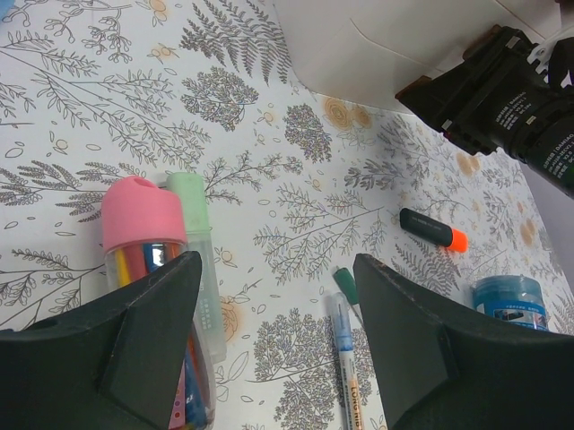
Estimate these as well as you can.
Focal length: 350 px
> 60 centimetres: is the spot at (x=328, y=125) farther than that from the camera? Reply YES or NO.
NO
> Not the pixel distance, the real one: how far is the spot at (x=326, y=234) from the spot at (x=471, y=234) in centimeters? No need to be exact. Digits only.
27
> Tell me if the spot at (x=432, y=275) is farther away than the spot at (x=30, y=39). Reply YES or NO.
YES
> What's the camera's distance to the spot at (x=471, y=234) in centimeters? No need to be exact. Digits only.
46
> Could you work out the distance between the spot at (x=30, y=39) and the spot at (x=161, y=260) in centimeters? No need to be exact. Digits only.
16
> Please tell me the depth of the spot at (x=161, y=260) as seen from the camera. Answer in centimeters. No need to be exact. Digits only.
18
> How far into the scene is the spot at (x=326, y=234), counting from the camera in centimeters? No need to be exact. Digits only.
31
> Distance between the spot at (x=432, y=275) and the spot at (x=328, y=125) please
Answer in centimeters. No need to be exact. Digits only.
20
